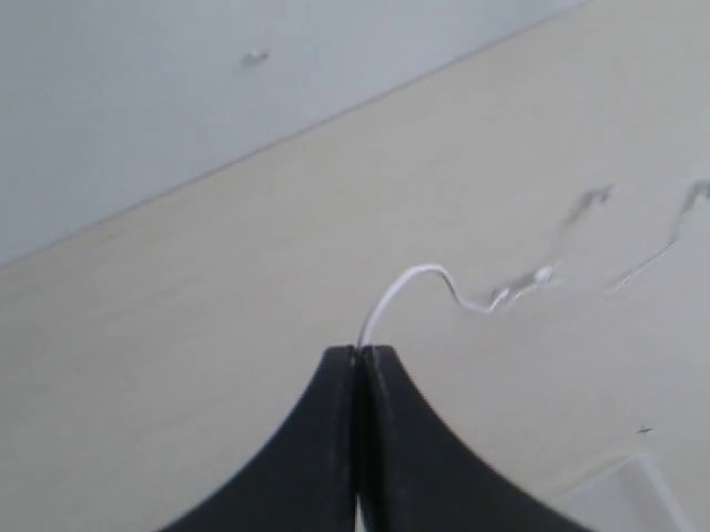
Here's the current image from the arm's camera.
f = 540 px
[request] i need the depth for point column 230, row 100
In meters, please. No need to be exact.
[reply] About 0.47 m
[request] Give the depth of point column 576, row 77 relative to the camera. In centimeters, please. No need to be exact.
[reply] About 55 cm
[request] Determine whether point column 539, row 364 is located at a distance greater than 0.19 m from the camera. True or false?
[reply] True
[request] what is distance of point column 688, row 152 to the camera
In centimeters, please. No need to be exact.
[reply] About 51 cm
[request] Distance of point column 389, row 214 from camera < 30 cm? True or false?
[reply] False
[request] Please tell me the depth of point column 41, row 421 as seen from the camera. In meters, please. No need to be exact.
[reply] About 0.48 m
